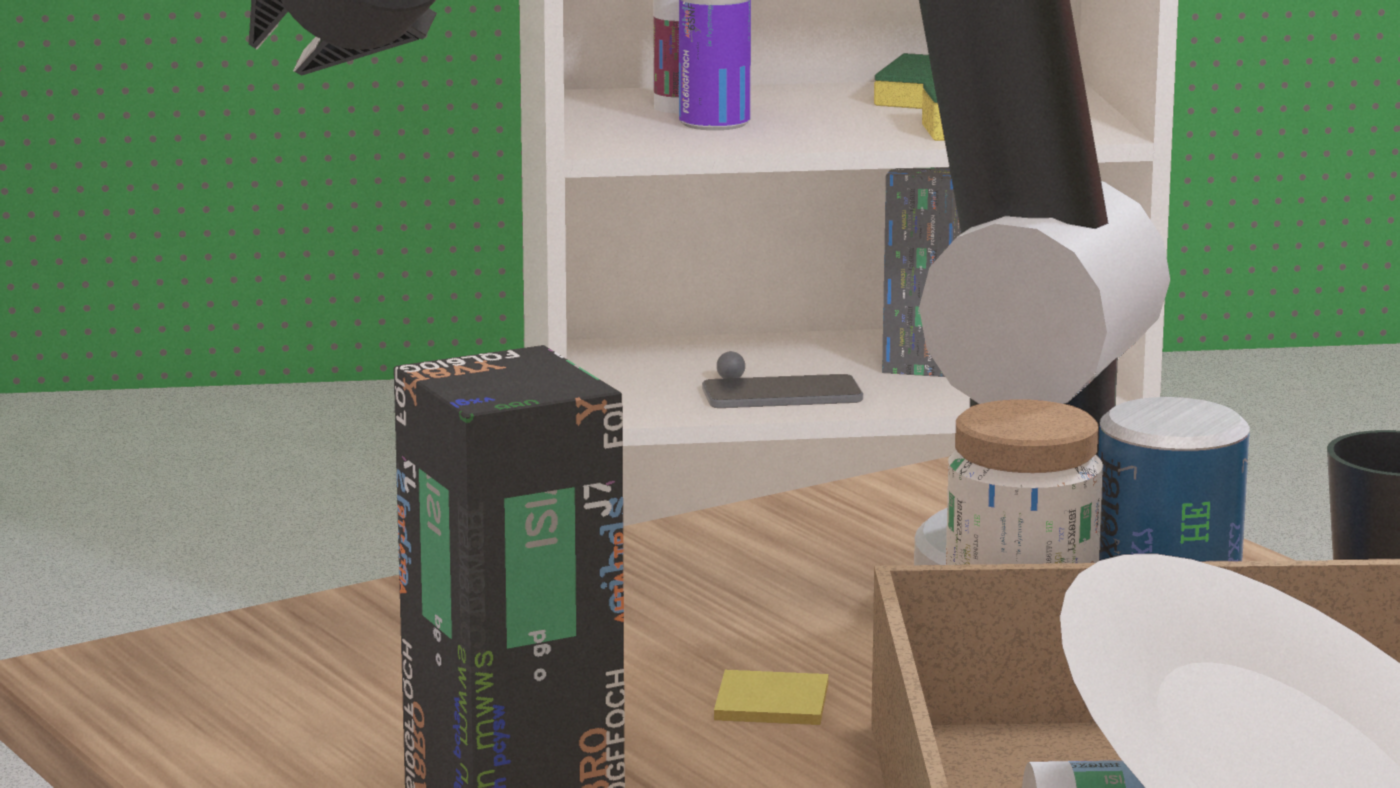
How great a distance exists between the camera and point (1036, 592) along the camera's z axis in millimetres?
1438

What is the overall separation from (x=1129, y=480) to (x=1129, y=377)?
5.497ft

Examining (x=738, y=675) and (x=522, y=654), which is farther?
(x=738, y=675)

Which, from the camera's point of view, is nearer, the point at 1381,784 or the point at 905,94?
the point at 1381,784

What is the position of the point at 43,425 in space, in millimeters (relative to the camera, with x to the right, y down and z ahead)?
(-767, 37, 3901)

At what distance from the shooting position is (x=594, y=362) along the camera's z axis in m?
3.225

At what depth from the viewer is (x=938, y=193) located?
123.17 inches

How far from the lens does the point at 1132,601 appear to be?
1.289 m

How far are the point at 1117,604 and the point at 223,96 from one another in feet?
9.174

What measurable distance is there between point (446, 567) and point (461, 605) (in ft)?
0.059

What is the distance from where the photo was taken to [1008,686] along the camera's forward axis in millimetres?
1450

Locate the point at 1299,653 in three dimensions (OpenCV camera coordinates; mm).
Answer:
(239, 103, 1331)

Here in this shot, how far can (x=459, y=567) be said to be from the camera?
1296mm

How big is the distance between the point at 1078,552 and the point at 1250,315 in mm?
2793

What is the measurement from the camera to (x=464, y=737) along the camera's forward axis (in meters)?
1.316

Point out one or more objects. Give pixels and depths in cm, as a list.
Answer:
- tile [771,697]: 147.8 cm

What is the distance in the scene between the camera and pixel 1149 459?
1.460 m
